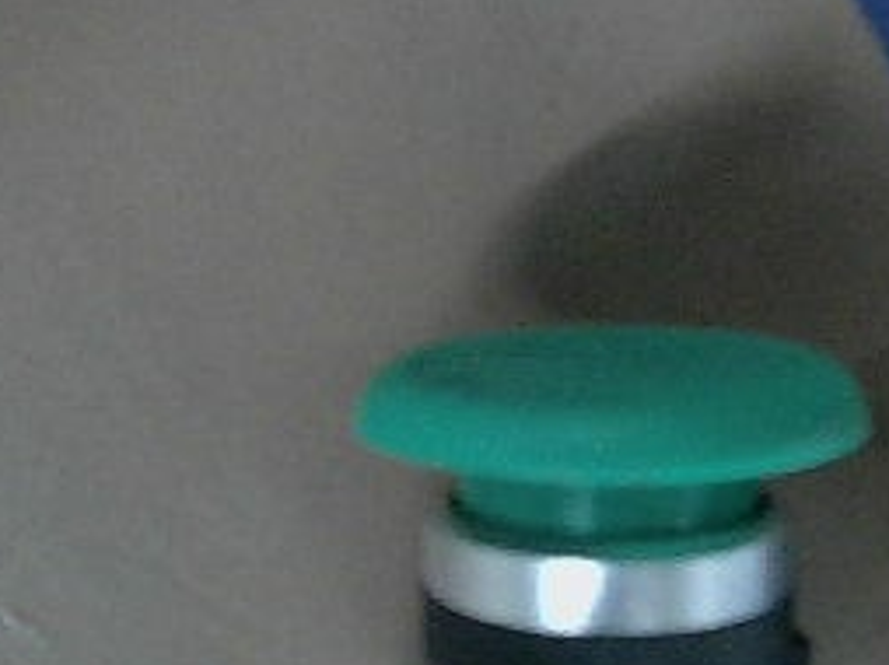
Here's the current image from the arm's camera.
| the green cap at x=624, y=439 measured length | 38 mm |
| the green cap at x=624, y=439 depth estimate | 117 mm |
